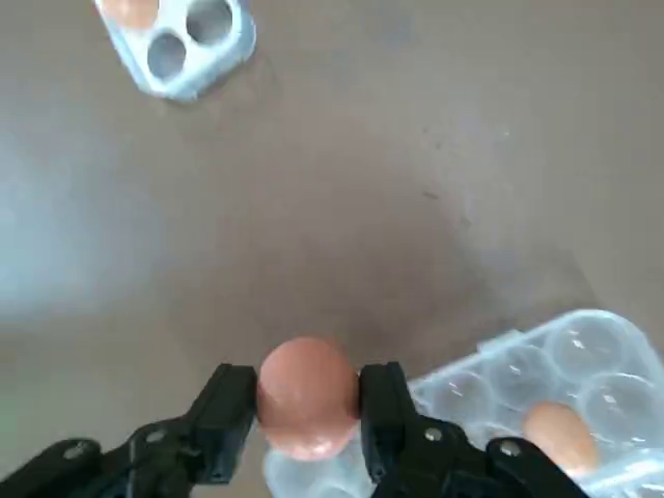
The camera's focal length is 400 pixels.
1. For this image, determine the depth of pixel <558, 283>. No need to be exact.
30 cm.
2. Give me the range from the camera to pixel <489, 405>. No need to be exact.
30 cm.
3. Of pixel <73, 52> and pixel <465, 45>, which lies nearer to the camera?
Pixel <465, 45>.
